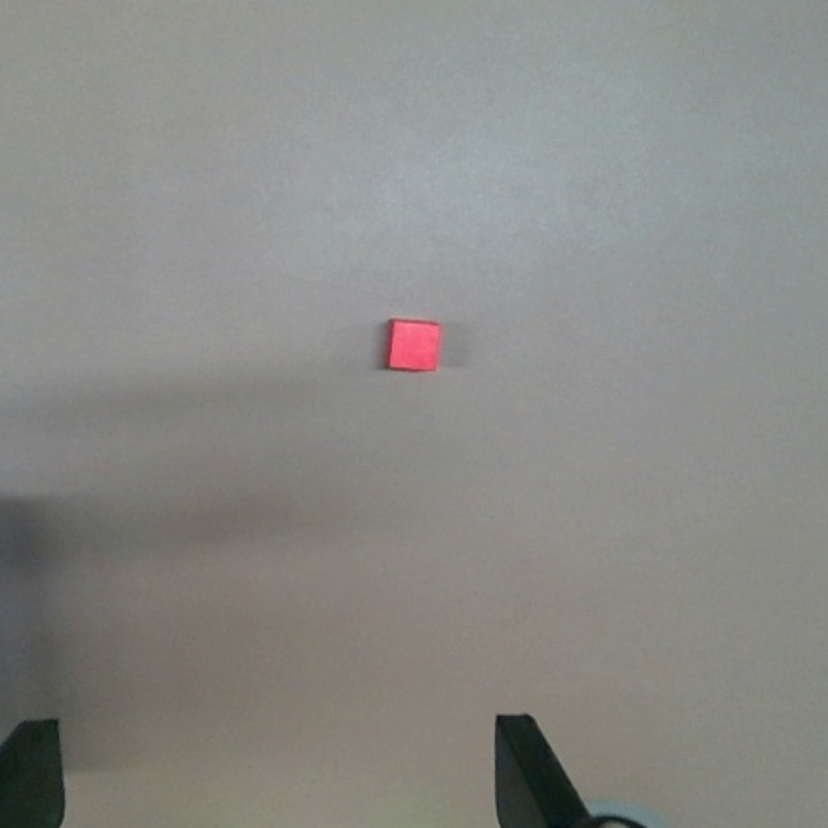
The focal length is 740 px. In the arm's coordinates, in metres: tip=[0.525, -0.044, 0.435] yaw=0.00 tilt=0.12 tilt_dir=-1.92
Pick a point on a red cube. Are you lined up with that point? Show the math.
Red cube: pixel (412, 345)
Spot straight below the gripper: (331, 407)
Gap right in the picture ≈ 0.061 m
Gap up in the picture ≈ 0.052 m
Picture right, in the arm's axes = (cos(yaw), sin(yaw)) = (cos(0.00), sin(0.00)) = (1.000, 0.000)
Picture up, in the arm's axes = (-sin(yaw), cos(yaw)) = (0.000, 1.000)
Move = gap right × picture right + gap up × picture up = 0.061 × (1.000, 0.000) + 0.052 × (0.000, 1.000) = (0.061, 0.052) m
Goal = tip + move = (0.525, -0.044) + (0.061, 0.052) = (0.586, 0.008) m
Length of the move = √(0.061² + 0.052²) = 0.080 m
Lined up (within 0.02 m)? 0.080 ≥ 0.02, so no
